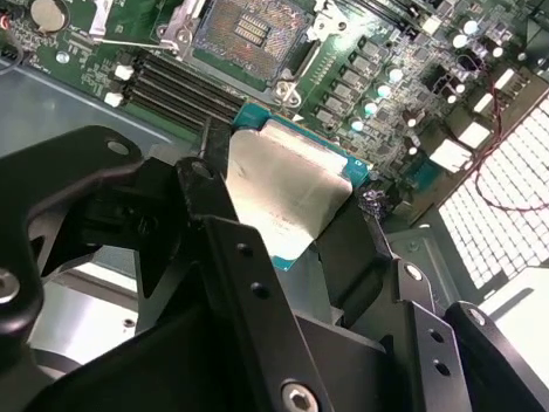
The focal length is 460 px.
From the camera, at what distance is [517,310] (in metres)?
0.24

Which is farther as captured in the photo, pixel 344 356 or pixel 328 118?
pixel 328 118

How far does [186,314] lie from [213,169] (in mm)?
45

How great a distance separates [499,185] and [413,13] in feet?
0.37

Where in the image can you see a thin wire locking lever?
(136,42)

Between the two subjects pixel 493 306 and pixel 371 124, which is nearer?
pixel 493 306

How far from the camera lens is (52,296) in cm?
38.1

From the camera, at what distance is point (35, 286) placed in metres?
0.06

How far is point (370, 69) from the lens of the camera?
0.980 feet

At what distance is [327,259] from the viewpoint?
145mm

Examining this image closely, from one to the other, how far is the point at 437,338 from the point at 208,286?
0.05 metres

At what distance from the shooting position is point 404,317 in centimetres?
9.8

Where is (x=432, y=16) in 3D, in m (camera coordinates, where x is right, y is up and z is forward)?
(0.093, 0.111, 0.275)

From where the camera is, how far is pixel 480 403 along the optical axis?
102 millimetres

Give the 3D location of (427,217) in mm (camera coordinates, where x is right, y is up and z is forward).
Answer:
(106, -8, 326)

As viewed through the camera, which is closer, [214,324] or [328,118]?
[214,324]

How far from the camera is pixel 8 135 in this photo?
0.788ft

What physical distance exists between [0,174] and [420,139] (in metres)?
0.29
